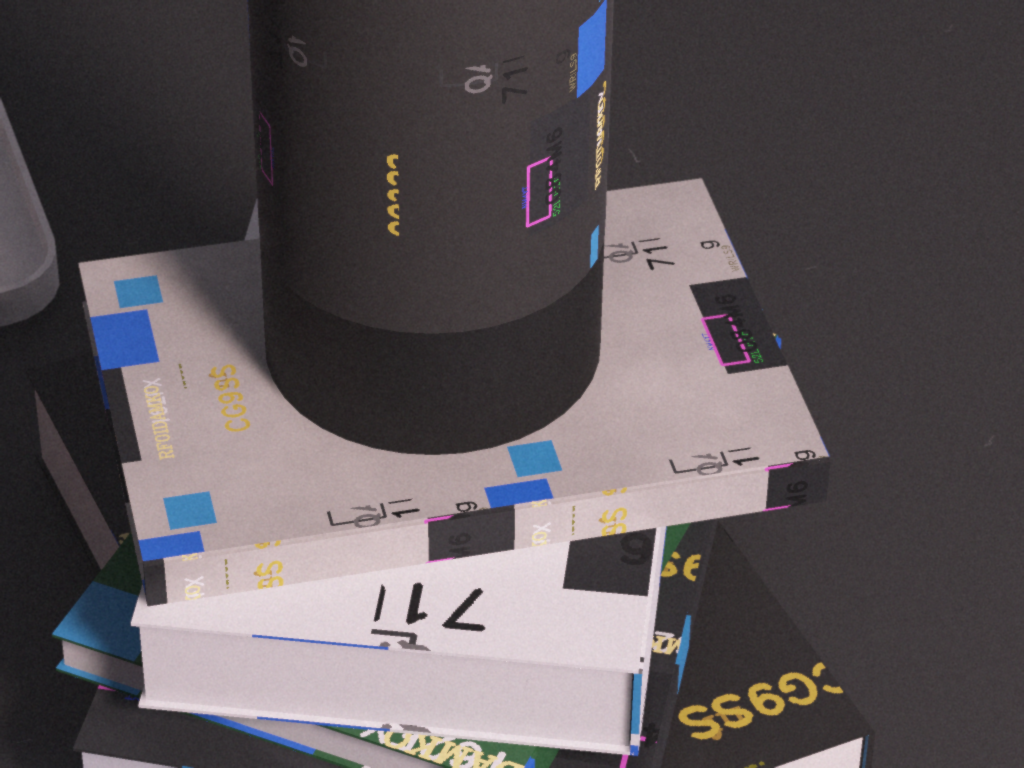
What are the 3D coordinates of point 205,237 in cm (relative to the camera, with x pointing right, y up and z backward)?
(-9.9, 4.7, -105.7)

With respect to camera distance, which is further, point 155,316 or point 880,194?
point 880,194

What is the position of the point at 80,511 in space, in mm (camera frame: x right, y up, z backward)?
(-125, -37, -943)

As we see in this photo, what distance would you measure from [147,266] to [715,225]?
6.11 inches

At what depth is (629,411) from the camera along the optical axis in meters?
0.836

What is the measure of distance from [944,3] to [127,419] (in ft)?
1.448

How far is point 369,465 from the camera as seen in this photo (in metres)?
0.819

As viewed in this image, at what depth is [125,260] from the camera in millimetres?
881

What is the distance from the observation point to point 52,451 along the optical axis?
958 mm

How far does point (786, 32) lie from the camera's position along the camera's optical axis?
45.23 inches

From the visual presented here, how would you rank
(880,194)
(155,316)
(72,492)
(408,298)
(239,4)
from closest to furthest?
1. (408,298)
2. (155,316)
3. (72,492)
4. (880,194)
5. (239,4)

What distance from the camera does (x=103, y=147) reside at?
109.4 centimetres

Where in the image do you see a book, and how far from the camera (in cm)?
(347,507), 80.8 cm

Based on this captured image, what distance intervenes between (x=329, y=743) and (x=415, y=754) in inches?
1.03

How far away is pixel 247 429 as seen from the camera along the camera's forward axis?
2.720ft

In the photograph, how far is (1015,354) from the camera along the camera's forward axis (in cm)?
101.7

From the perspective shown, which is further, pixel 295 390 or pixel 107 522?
pixel 107 522

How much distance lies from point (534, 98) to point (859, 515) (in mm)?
247
